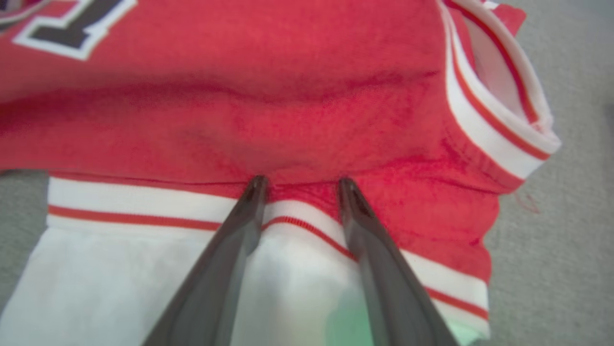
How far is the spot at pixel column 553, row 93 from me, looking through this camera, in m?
About 0.128 m from the camera.

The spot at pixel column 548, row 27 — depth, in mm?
Depth: 148 mm.

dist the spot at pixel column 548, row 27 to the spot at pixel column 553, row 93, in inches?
roughly 2.4 in

